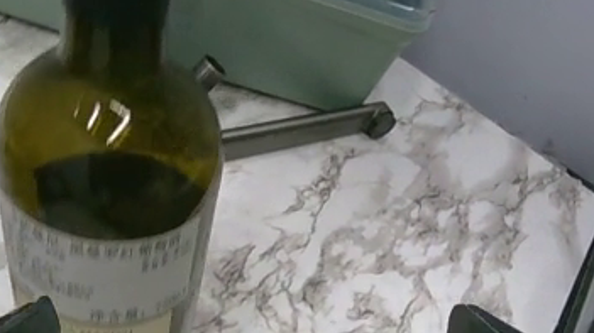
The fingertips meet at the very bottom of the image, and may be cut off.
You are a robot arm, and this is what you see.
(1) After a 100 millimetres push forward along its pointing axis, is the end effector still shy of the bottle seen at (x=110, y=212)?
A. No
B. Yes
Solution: A. No
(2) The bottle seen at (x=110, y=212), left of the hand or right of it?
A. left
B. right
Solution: A. left
